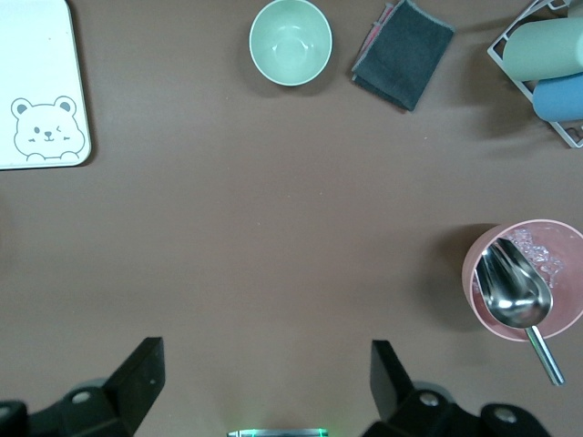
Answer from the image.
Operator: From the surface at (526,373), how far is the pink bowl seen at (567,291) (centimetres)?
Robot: 20
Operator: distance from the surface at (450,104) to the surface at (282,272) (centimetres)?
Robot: 40
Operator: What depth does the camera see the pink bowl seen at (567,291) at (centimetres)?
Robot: 57
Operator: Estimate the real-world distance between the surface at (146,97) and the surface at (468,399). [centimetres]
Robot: 80
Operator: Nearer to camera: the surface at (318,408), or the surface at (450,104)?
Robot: surface at (450,104)
